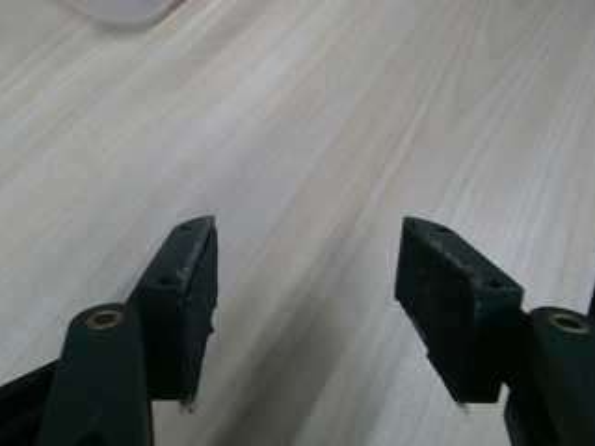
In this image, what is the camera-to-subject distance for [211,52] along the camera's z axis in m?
0.166

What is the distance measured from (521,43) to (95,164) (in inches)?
7.77

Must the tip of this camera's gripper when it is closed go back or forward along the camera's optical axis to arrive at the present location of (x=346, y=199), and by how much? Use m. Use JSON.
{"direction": "forward", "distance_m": 0.034}

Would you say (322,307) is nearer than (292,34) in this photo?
Yes

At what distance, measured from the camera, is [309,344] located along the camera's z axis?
0.126 meters

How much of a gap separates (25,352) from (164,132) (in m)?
0.085

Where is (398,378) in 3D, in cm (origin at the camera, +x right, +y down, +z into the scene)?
(3.1, 4.8, 12.6)

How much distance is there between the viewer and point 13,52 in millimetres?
151

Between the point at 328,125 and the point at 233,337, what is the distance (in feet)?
0.290

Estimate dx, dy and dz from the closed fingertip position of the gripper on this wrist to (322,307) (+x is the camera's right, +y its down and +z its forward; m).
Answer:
(0.005, 0.020, 0.017)

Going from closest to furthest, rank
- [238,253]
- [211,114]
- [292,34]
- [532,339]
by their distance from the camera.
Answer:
[532,339]
[238,253]
[211,114]
[292,34]

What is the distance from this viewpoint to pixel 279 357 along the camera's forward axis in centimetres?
12.3

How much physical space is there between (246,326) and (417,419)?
2.28 inches

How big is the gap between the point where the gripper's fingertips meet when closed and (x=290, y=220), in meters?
0.029

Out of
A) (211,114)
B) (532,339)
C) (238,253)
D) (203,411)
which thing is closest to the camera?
(532,339)

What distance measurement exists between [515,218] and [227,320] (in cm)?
11.3

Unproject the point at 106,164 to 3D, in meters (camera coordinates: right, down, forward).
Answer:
(-0.068, -0.021, 0.139)

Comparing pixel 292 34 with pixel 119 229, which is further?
pixel 292 34

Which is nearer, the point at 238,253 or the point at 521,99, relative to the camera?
the point at 238,253

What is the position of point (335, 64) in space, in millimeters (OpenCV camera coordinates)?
(16, -68, 173)

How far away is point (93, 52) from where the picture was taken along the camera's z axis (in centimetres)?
15.7

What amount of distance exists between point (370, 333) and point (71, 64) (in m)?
0.151

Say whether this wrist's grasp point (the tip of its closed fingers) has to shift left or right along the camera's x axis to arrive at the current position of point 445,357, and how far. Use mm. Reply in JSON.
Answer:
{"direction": "right", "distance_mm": 26}

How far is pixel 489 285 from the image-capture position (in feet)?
0.236

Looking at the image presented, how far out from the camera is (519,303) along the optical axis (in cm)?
7.1

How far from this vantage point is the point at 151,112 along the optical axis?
0.150m

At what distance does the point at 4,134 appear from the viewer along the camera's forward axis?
0.137 meters
